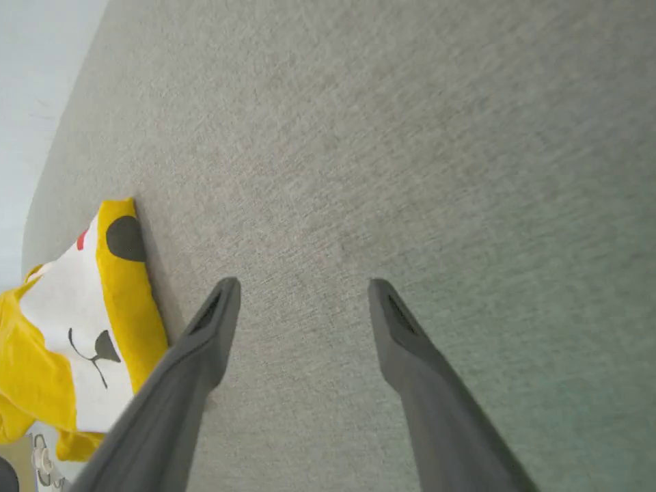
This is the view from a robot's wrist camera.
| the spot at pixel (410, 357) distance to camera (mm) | 75 |
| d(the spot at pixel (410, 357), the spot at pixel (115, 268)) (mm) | 174 |
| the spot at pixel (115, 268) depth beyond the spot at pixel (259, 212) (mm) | 40 |
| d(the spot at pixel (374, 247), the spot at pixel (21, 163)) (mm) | 858 |
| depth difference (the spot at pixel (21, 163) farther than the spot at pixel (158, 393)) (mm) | 576 |
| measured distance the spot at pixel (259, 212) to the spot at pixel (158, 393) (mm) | 87 |
